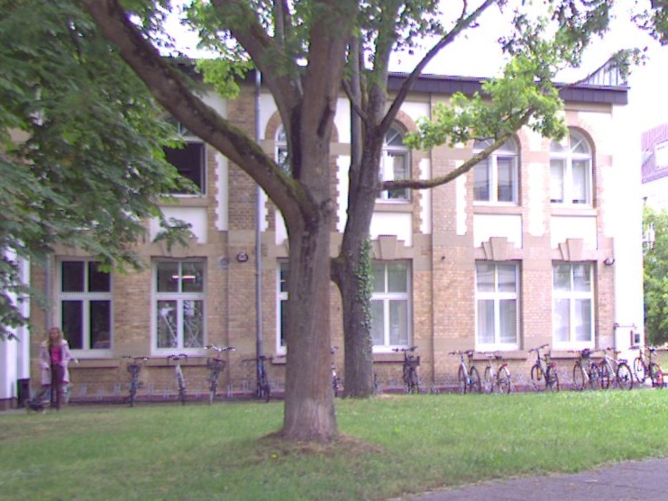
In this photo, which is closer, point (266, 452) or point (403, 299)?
point (266, 452)

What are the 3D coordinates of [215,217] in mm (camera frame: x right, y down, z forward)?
(-2712, -724, 22017)

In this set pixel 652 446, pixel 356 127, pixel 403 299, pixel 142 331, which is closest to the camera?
pixel 652 446

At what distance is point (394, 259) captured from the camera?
22.6 m

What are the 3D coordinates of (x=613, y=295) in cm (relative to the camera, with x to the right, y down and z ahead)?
(742, 110, 2292)

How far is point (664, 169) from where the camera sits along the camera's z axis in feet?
206

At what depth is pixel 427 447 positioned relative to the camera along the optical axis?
32.5ft

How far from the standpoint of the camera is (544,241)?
75.0ft

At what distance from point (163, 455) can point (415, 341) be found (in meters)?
13.8

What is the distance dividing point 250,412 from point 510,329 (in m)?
10.4

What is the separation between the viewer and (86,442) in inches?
409

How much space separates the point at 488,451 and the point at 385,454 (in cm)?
105

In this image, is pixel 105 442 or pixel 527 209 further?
pixel 527 209

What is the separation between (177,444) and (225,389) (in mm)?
12356

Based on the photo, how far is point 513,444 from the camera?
900 centimetres

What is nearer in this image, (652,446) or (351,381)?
(652,446)

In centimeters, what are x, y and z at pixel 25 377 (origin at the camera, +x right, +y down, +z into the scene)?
(-678, 276, 2108)

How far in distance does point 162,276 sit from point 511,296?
9361mm

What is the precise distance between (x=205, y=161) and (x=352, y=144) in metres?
5.95

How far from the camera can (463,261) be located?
74.1 ft

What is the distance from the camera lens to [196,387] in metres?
21.6

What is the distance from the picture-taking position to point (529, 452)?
29.3 ft

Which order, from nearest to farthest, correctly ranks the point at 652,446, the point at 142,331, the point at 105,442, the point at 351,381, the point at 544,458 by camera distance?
the point at 544,458 → the point at 652,446 → the point at 105,442 → the point at 351,381 → the point at 142,331
